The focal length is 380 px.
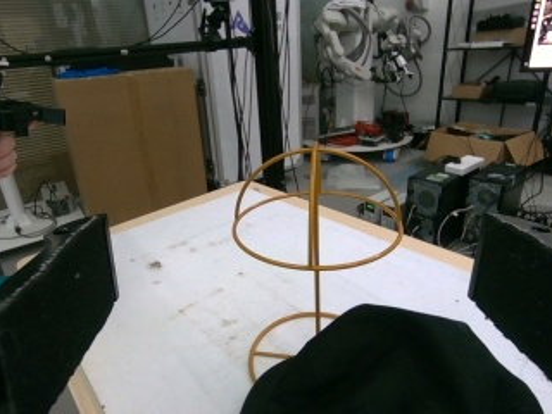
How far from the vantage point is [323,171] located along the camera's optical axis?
119.21 inches

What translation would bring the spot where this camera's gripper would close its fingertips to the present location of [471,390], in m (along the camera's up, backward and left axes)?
(-0.096, -0.102, -0.107)

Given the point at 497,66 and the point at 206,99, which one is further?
the point at 497,66

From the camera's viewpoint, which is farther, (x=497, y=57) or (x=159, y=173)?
(x=497, y=57)

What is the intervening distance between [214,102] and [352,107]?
1.542 metres

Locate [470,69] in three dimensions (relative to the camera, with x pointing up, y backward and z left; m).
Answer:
(1.100, -3.091, -1.548)

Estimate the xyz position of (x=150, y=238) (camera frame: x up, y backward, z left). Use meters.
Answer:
(-0.064, -0.736, 0.251)

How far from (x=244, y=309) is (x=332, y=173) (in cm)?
254.5

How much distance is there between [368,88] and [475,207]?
5.928 ft

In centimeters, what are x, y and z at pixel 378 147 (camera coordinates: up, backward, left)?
(48.0, -308.0, -82.0)

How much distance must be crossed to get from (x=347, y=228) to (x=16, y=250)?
2.055 m

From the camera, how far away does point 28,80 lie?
2321 millimetres

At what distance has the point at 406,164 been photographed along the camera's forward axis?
120.40 inches

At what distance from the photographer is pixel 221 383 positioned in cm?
41.0

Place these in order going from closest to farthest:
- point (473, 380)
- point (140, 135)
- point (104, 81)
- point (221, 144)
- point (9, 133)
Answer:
1. point (473, 380)
2. point (9, 133)
3. point (104, 81)
4. point (140, 135)
5. point (221, 144)

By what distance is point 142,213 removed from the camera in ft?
7.395

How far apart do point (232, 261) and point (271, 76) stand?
1063 mm

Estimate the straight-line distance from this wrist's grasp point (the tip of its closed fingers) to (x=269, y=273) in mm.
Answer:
498

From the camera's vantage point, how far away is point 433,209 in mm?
1753

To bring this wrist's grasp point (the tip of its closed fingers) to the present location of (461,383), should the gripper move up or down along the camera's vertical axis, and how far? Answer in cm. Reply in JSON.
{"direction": "down", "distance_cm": 9.3}

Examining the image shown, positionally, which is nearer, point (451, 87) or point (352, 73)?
point (352, 73)

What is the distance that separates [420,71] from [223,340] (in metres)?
3.467

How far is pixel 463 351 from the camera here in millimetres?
228

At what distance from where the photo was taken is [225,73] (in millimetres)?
2099

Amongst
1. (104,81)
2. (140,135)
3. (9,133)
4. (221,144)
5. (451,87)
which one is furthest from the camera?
(451,87)

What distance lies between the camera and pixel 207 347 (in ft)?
1.511

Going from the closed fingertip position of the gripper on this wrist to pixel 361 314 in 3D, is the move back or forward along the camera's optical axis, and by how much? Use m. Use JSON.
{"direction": "forward", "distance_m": 0.155}
